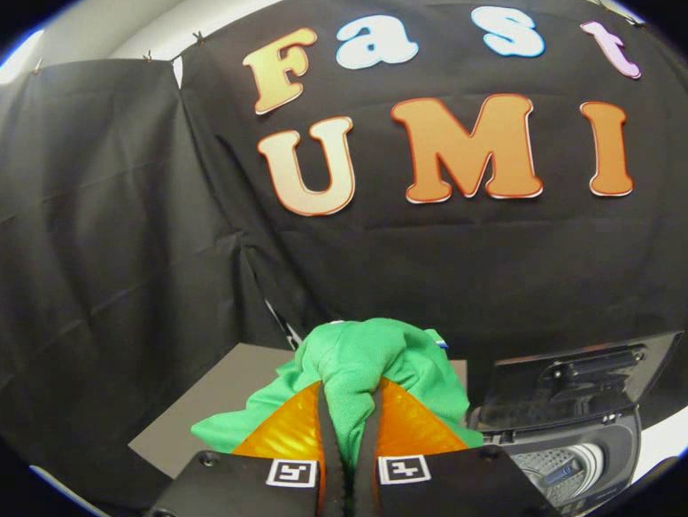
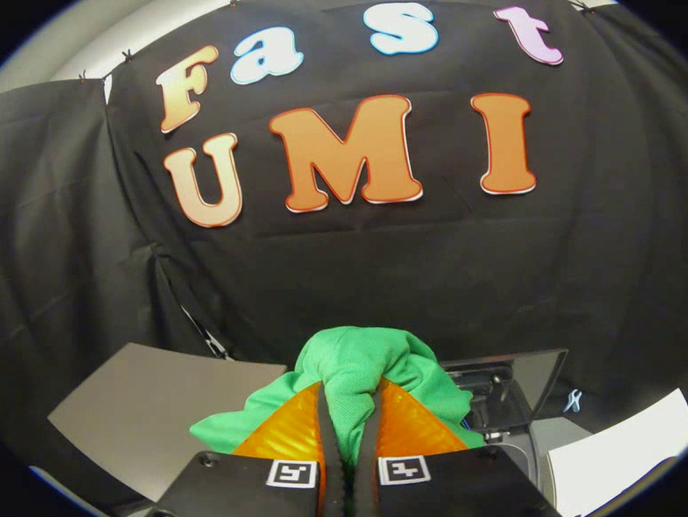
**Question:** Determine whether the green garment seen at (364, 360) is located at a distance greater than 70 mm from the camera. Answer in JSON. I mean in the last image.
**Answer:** {"result": true}

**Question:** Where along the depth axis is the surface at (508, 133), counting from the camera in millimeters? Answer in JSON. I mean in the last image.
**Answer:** {"result_mm": 604}

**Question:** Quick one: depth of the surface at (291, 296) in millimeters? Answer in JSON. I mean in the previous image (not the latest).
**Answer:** {"result_mm": 1177}

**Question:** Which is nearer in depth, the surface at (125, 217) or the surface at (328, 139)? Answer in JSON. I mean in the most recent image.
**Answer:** {"result": "surface at (328, 139)"}

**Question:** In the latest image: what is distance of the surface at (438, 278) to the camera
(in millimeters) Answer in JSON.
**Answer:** {"result_mm": 821}

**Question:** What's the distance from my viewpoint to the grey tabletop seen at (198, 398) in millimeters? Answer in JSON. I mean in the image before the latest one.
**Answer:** {"result_mm": 374}

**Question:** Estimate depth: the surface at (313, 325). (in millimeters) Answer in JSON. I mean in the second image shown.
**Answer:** {"result_mm": 1026}

